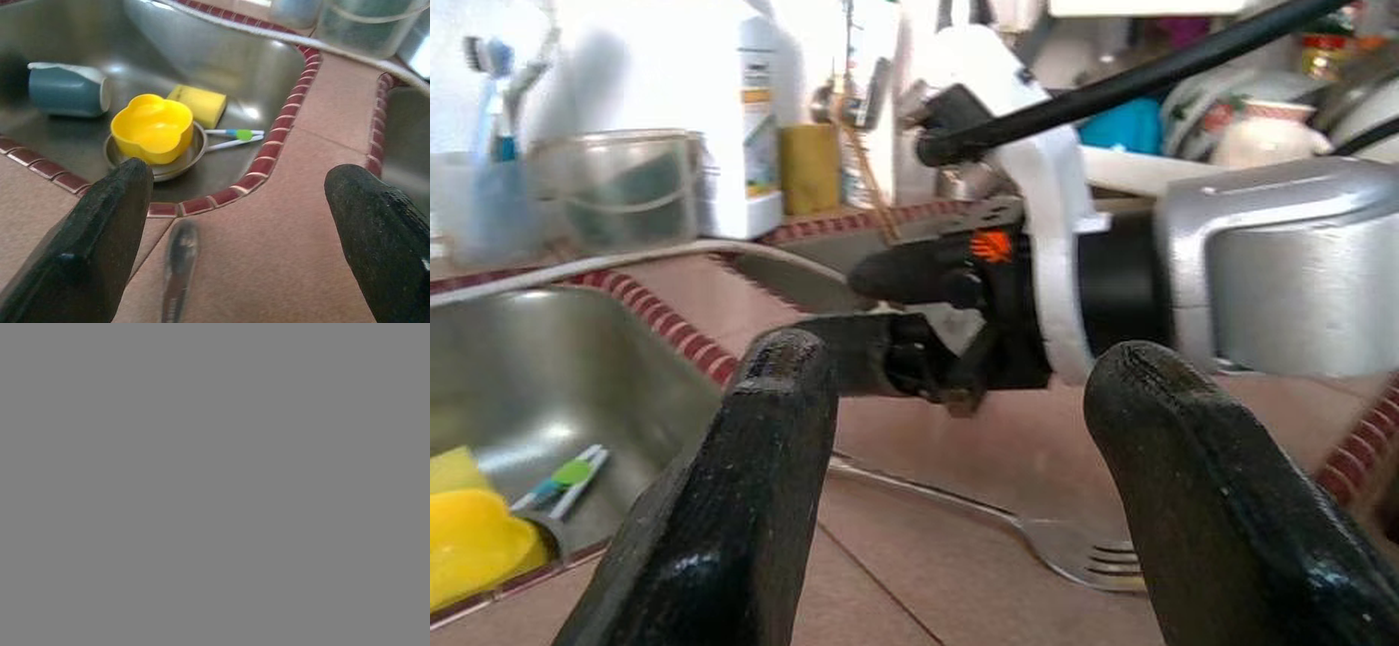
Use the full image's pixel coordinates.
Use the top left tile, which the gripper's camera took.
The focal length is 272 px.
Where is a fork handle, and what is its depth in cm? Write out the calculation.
Position in the image: (176, 266)
Endpoints: (164, 269), (192, 274)
Size in pixels = √((192 - 164)² + (274 - 269)²) = 28 px
True size ≈ 1.4 cm
Distance = focal length · true size / size in pixels = 272 · 1.4 / 28 = 13.6 cm
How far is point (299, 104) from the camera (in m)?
0.254
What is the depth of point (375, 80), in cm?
30.1
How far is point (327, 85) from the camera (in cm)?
28.2
